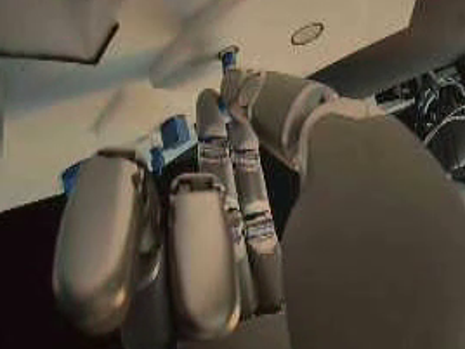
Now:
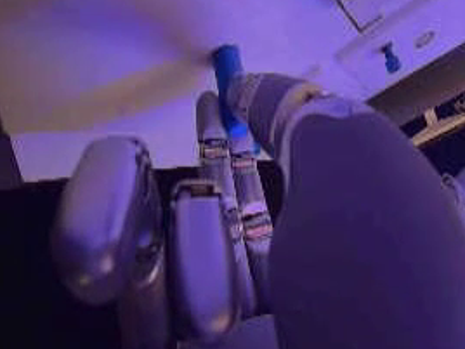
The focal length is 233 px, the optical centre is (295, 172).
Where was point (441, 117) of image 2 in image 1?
[381, 101]
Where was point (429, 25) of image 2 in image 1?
[311, 11]
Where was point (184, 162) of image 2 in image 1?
[35, 198]
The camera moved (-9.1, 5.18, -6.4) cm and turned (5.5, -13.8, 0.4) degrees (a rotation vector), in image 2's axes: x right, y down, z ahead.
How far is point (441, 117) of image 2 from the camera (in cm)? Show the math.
Same point in image 1: (381, 101)
Lens distortion: too large to triangulate
Estimated depth ≈ 142.2 cm
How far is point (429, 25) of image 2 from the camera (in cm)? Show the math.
Same point in image 1: (311, 11)
Lens distortion: too large to triangulate
Estimated depth ≈ 18.6 cm
